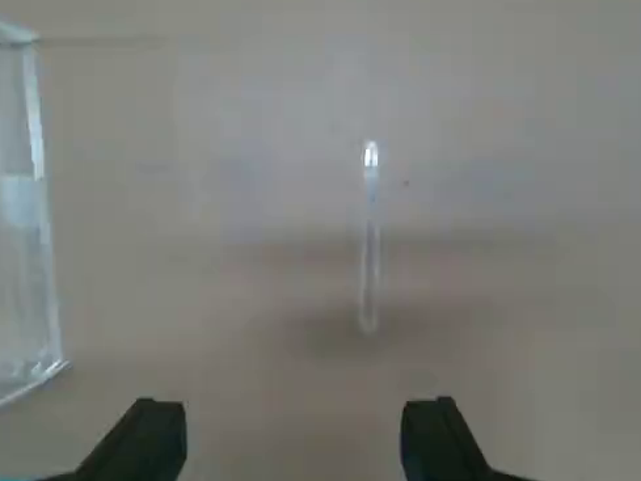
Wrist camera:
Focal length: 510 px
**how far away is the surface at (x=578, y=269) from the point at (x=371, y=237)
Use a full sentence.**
In the real scene, the point at (x=371, y=237) and the surface at (x=578, y=269) are separated by 19.8 centimeters, point to point.

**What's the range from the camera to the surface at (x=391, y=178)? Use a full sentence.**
In this image, the depth of the surface at (x=391, y=178) is roughly 46.8 centimeters.

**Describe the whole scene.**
A thin, clear, tube-like object stands out against a plain, beige-grey surface. Part of a clear, box-like object is visible at the left edge, and two black gripper fingers reach in from the bottom. The image is somewhat blurry, with soft shadows and faint reflections on the surface.

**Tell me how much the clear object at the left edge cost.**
I can't tell what it cost from the photo.

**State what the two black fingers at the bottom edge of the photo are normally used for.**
They are normally used for gripping and holding objects.

